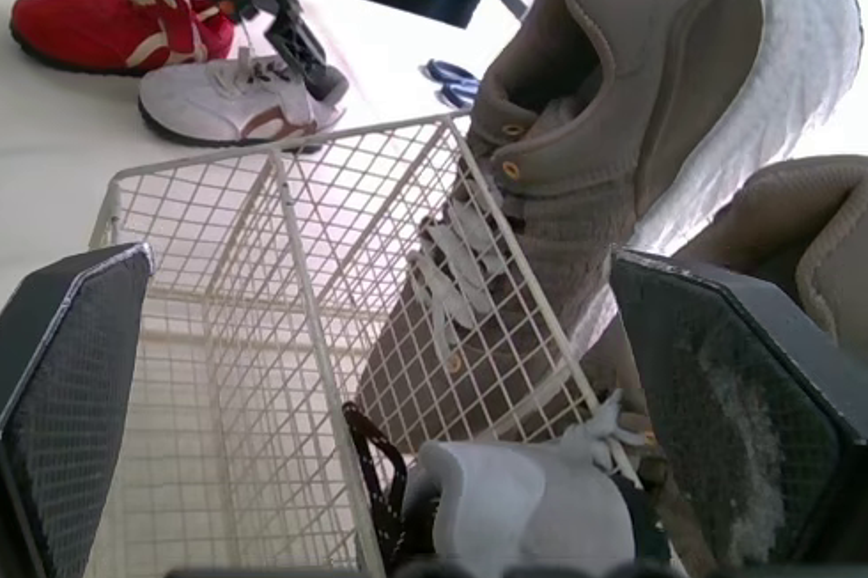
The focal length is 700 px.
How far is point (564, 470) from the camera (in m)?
0.187
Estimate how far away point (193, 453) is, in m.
0.346
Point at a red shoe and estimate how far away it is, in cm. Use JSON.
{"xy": [117, 29], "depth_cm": 49.5}
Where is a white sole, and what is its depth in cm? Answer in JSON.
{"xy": [806, 61], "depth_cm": 23.3}
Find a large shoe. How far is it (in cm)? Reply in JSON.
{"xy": [670, 64], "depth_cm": 23.3}
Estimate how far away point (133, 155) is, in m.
0.471
